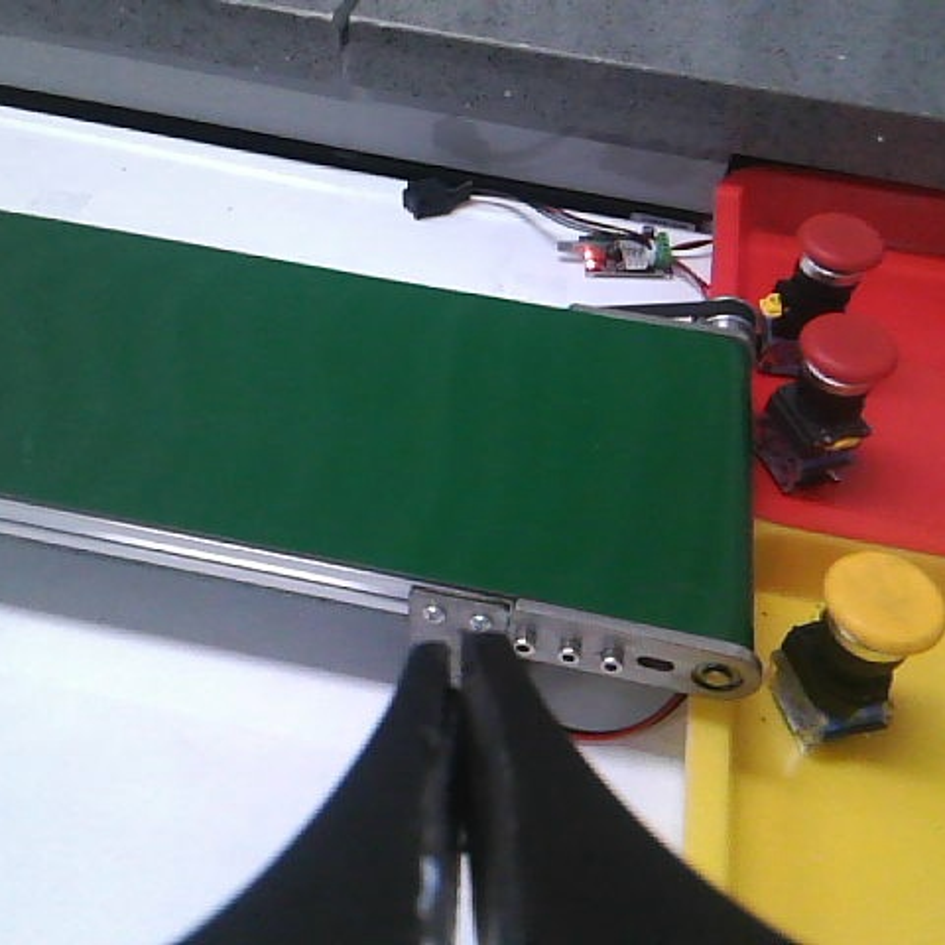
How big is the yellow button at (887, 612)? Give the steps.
Physical span ≈ 3.5 cm
Edge pixels: (863, 551), (905, 655)
Span in the image = √((905 − 863)² + (655 − 551)²) = 112 px
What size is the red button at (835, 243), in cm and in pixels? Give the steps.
Physical span ≈ 3.5 cm
Edge pixels: (802, 243), (882, 243)
Span in the image = 882 − 802 = 80 px
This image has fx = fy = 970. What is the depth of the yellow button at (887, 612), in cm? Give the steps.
Depth = focal length × physical span / span in the image = 970 × 3.5 / 112 = 30.3 cm
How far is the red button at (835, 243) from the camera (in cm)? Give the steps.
Depth = focal length × physical span / span in the image = 970 × 3.5 / 80 = 42.4 cm
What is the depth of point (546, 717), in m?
0.094
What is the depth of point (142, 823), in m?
0.328
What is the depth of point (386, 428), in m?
0.358
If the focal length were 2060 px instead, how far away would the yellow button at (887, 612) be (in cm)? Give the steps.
Depth = focal length × physical span / span in the image = 2060 × 3.5 / 112 = 64.4 cm
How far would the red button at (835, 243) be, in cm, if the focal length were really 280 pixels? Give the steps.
Depth = focal length × physical span / span in the image = 280 × 3.5 / 80 = 12.2 cm
